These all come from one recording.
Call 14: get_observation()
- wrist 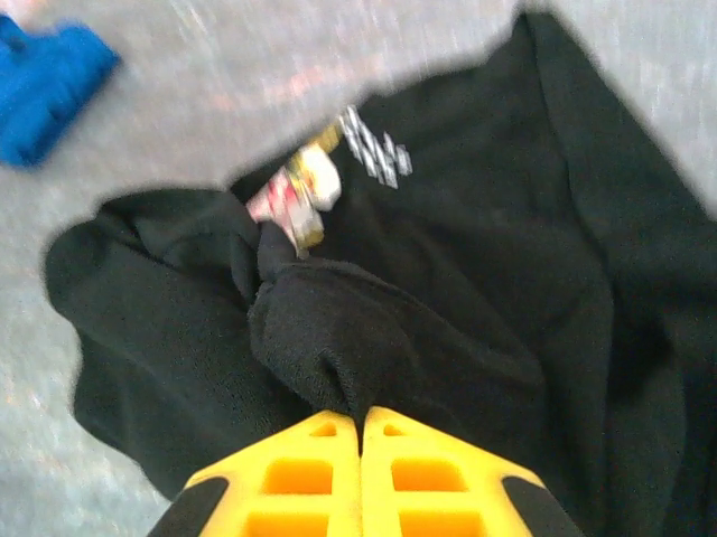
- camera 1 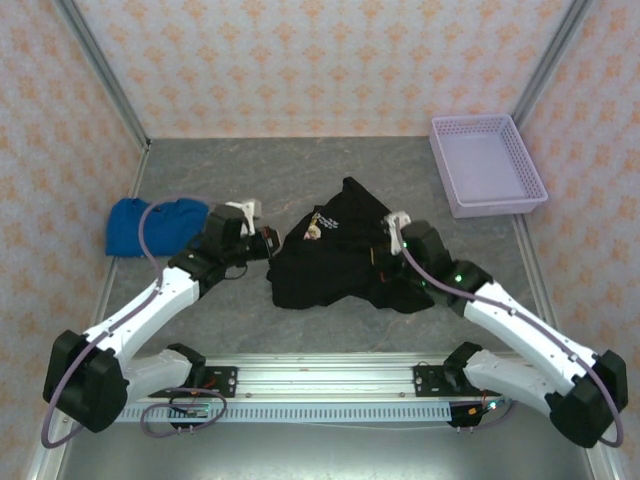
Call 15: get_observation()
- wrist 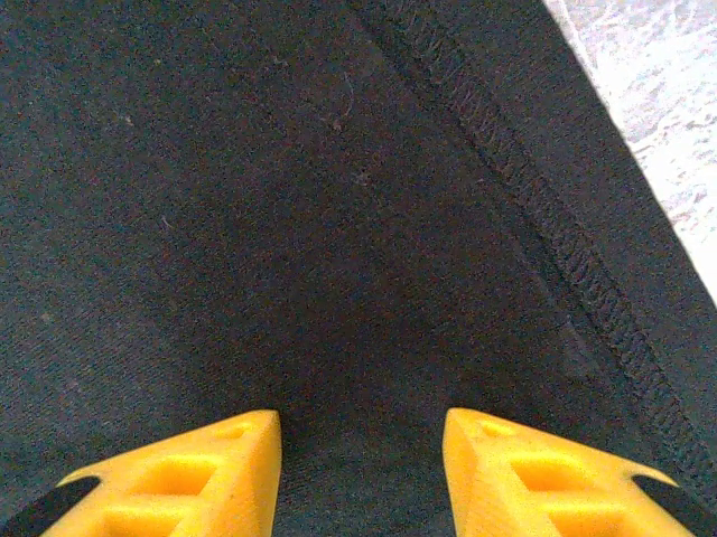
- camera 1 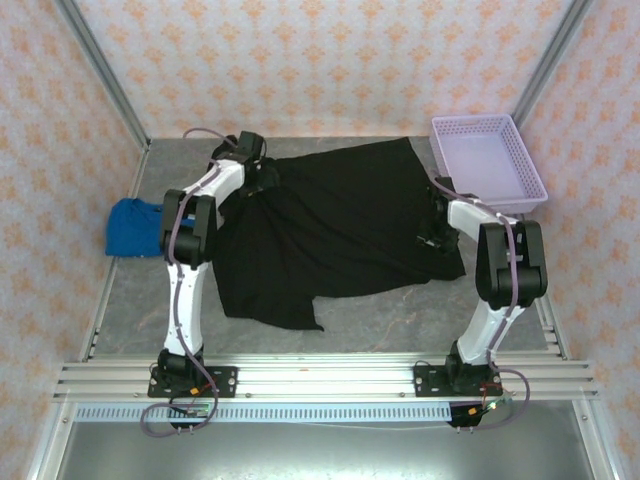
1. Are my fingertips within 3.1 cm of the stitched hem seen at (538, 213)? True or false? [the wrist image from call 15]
false
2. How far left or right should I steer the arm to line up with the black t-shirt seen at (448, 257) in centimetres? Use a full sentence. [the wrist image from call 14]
The lateral move that lines the hand up with the black t-shirt seen at (448, 257) is 5.1 cm right.
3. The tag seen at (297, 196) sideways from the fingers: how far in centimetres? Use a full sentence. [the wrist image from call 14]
To be in line with the tag seen at (297, 196), the fingertips should slide 4.6 cm left.
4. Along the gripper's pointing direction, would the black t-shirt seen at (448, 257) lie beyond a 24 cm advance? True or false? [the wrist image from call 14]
false
